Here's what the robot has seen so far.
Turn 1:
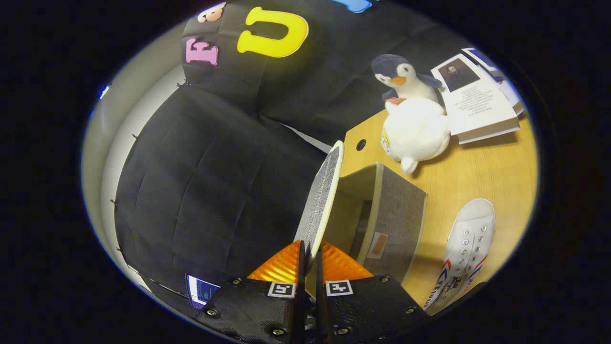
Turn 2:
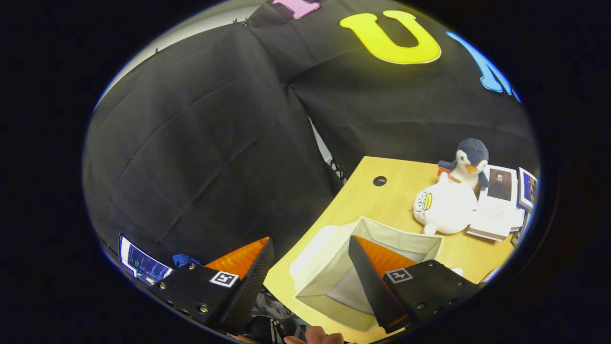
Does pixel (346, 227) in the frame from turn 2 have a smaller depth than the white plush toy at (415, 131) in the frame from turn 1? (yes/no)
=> no
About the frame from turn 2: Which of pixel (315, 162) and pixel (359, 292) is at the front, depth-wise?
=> pixel (359, 292)
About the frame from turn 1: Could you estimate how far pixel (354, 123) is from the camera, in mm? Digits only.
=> 765
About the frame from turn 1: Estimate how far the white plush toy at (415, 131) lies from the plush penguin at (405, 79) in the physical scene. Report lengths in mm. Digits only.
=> 145
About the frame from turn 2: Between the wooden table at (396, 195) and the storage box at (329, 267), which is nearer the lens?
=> storage box
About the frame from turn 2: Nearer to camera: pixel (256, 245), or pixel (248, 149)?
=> pixel (256, 245)
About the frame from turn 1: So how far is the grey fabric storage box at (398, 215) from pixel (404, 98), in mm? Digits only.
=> 306
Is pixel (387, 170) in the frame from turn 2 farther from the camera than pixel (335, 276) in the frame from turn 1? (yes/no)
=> yes
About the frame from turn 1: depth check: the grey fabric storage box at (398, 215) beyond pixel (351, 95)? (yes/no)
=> no
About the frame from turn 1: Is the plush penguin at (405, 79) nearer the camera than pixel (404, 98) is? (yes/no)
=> yes
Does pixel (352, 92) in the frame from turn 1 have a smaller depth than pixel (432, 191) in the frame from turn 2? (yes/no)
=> no
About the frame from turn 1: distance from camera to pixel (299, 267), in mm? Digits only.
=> 92
